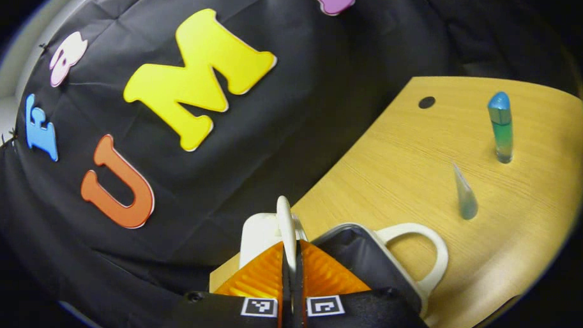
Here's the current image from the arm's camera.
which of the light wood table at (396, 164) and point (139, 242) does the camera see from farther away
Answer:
Point (139, 242)
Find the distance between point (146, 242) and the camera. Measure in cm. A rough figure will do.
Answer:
51 cm
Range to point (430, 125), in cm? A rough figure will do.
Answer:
39 cm
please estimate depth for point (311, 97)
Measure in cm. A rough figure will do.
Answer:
47 cm
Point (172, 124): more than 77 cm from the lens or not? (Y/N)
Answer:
N
